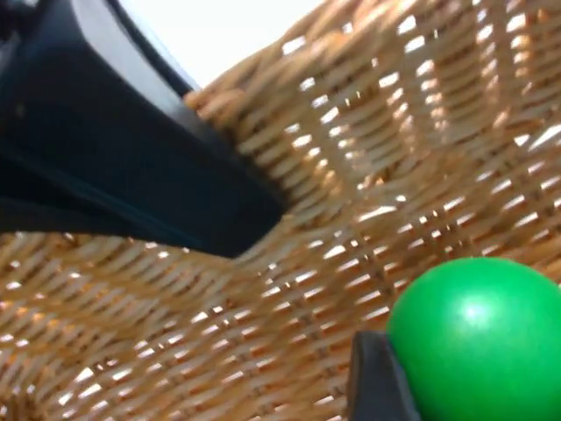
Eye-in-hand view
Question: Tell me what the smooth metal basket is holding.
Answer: The basket is woven, not smooth metal, and it has a round green object in it.

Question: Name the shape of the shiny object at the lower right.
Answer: Round, like a ball

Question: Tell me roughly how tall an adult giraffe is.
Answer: An adult giraffe is roughly 4.3 to 5.5 metres tall.

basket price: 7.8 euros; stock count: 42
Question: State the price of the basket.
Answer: 7.8 euros

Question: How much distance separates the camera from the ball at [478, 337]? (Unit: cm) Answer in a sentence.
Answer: That's 9.5 cm.

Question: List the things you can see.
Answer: A woven basket, a green ball and black gripper fingers

